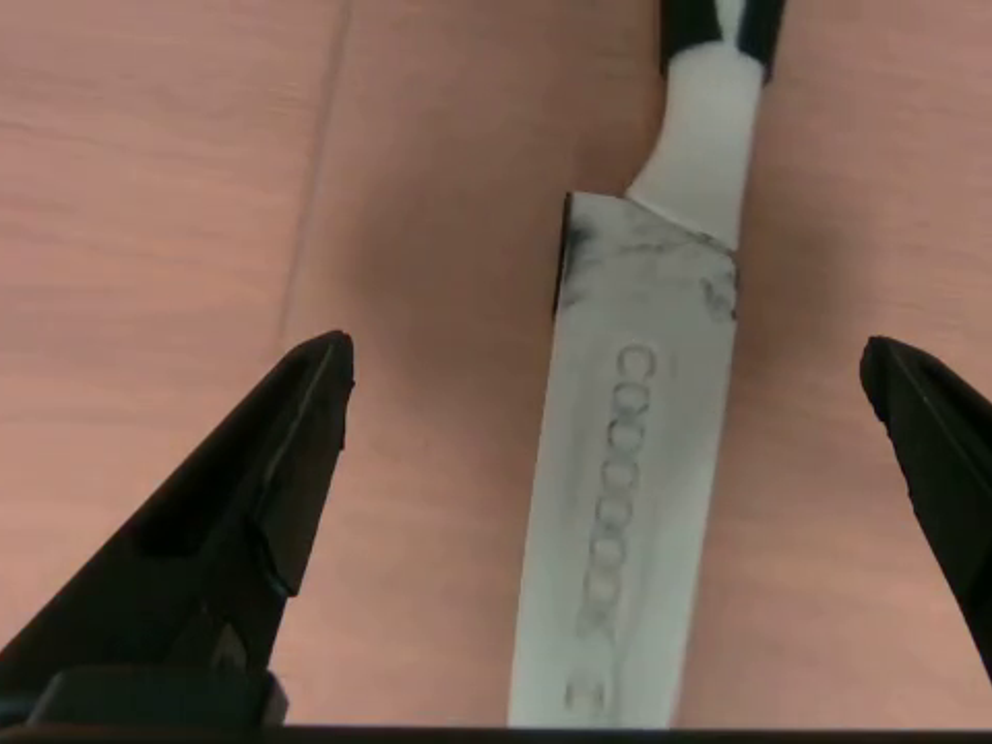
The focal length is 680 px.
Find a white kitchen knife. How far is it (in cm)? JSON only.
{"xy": [645, 290], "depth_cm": 16.7}
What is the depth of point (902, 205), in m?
0.183
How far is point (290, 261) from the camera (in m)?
0.183
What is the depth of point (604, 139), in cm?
18.4
